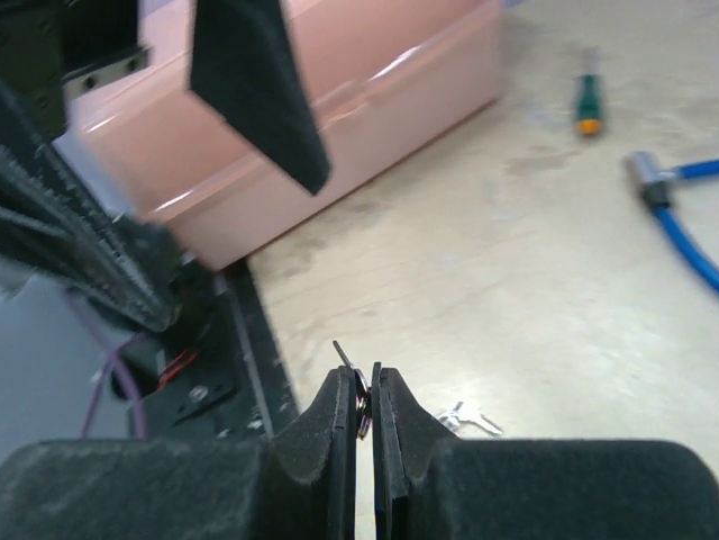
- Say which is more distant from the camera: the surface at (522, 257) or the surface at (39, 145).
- the surface at (522, 257)
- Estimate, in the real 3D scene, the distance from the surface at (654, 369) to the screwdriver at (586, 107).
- 274 millimeters
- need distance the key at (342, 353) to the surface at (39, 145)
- 343 millimeters
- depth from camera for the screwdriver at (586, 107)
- 480 millimeters
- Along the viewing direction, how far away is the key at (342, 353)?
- 439 millimeters
